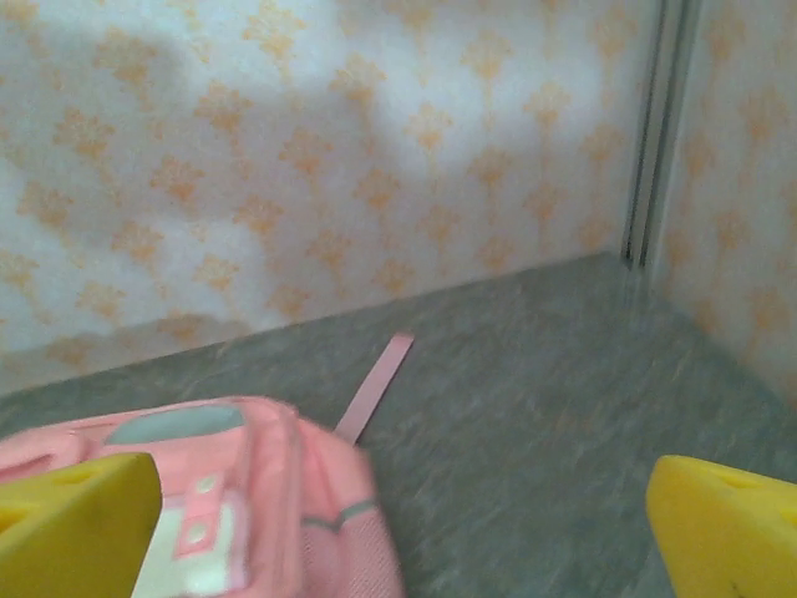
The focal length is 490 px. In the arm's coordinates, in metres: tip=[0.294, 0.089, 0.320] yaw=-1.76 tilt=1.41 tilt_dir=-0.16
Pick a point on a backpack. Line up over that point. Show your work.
Backpack: at (328, 505)
Going straight down, the gripper lands: below the image
Error right in the image: about -0.102 m
Error up in the image: about 0.153 m
Image right, in the arm's axes = (cos(yaw), sin(yaw)) = (cos(-1.76), sin(-1.76)) = (-0.188, -0.982)
Image up, in the arm's axes = (-sin(yaw), cos(yaw)) = (0.982, -0.188)
Move = error right * image right + error up * image up = -0.102 * (-0.188, -0.982) + 0.153 * (0.982, -0.188) = (0.169, 0.071) m
Target = tip + move = (0.294, 0.089) + (0.169, 0.071) = (0.463, 0.160) m
Length of the move = sqrt(0.169^2 + 0.071^2) = 0.183 m
Lined up already (within 0.02 m)? 0.183 >= 0.02, so no
